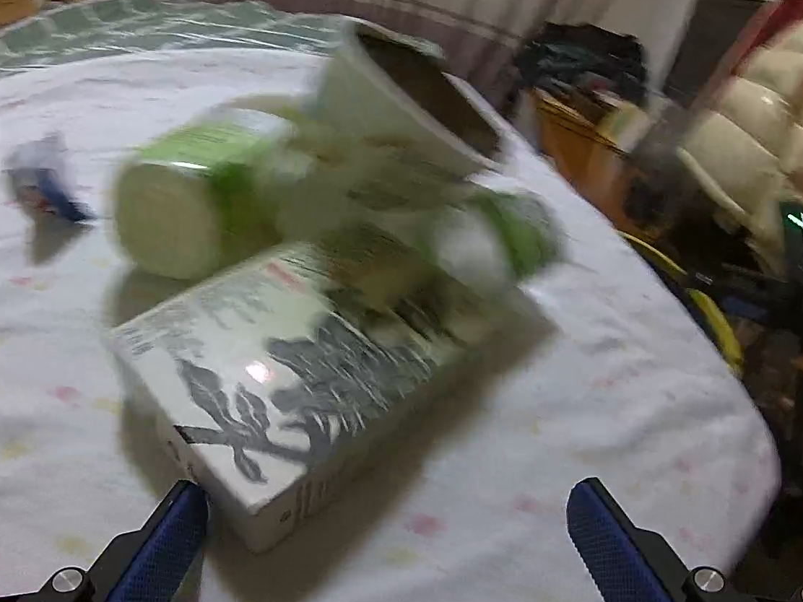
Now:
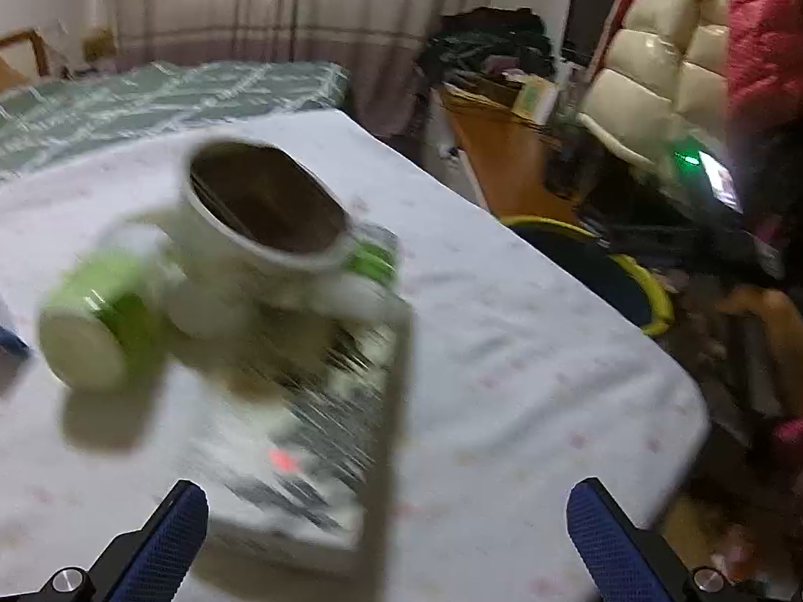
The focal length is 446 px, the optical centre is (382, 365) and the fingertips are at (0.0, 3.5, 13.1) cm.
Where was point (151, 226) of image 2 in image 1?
[269, 115]
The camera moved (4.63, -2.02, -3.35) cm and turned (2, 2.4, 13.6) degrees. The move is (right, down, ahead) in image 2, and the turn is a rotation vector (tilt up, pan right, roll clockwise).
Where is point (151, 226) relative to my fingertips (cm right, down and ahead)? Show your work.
In image 1: (269, 115)
Lens distortion: too large to triangulate
Estimated depth ~ 22.7 cm
Right of the camera ~ -13.6 cm
Down from the camera ~ -8.2 cm
Offset = (right, down, depth) - fingertips = (-13.6, -8.2, 22.7) - (0.0, 3.5, 13.1) = (-13.6, -11.7, 9.6) cm
Between the fingers? no
